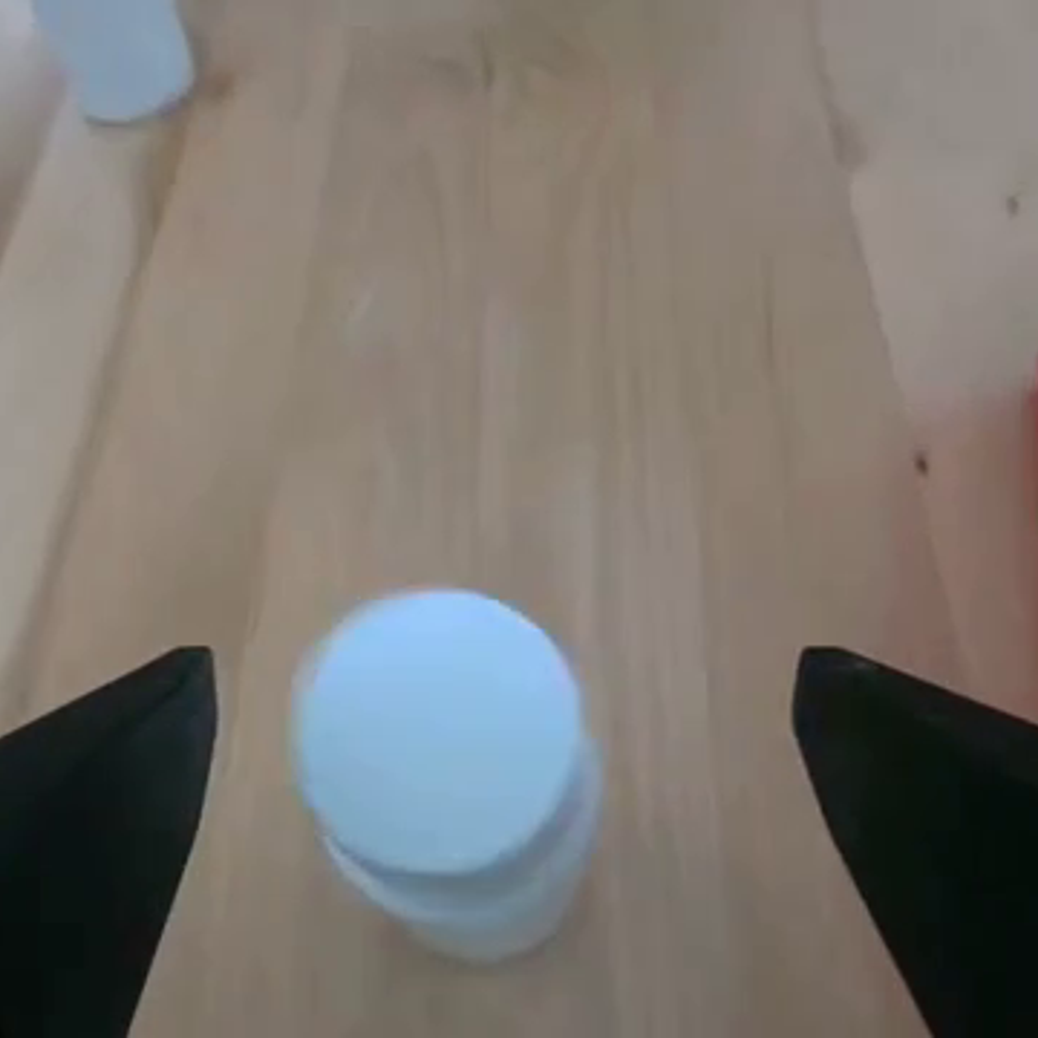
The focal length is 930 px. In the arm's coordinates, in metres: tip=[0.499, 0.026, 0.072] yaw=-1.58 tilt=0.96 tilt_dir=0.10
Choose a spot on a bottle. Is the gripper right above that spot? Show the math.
Bottle: at (442, 756)
Going straight down, the gripper lands at: (504, 698)
Error right in the image ~ -0.007 m
Error up in the image ~ -0.006 m
Image right, in the arm's axes = (cos(yaw), sin(yaw)) = (cos(-1.58), sin(-1.58)) = (-0.009, -1.000)
Image up, in the arm's axes = (-sin(yaw), cos(yaw)) = (1.000, -0.009)
Move = error right * image right + error up * image up = -0.007 * (-0.009, -1.000) + (-0.006) * (1.000, -0.009) = (-0.006, 0.007) m
Target = tip + move = (0.499, 0.026) + (-0.006, 0.007) = (0.493, 0.033) m
Length of the move = sqrt((-0.006)**2 + 0.007**2) = 0.009 m
Lined up (within 0.02 m)? 0.009 < 0.02, so yes
